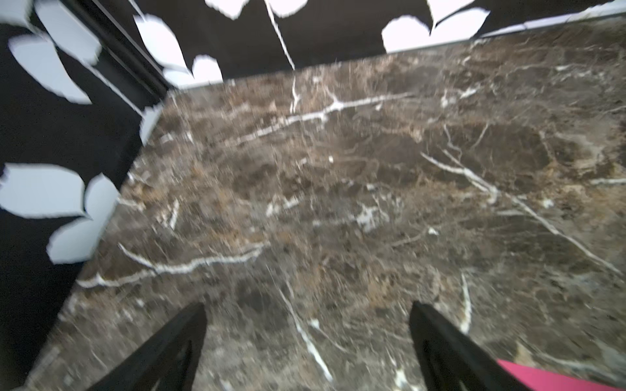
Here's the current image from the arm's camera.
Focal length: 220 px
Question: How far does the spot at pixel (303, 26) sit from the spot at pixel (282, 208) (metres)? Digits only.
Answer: 0.280

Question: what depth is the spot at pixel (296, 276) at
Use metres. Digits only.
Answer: 0.231

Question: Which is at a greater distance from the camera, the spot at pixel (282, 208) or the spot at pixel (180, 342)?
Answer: spot at pixel (282, 208)

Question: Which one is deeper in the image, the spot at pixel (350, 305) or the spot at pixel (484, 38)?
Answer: spot at pixel (484, 38)

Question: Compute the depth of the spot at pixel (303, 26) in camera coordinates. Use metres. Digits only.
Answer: 0.352

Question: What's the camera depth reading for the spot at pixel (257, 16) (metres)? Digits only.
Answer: 0.354

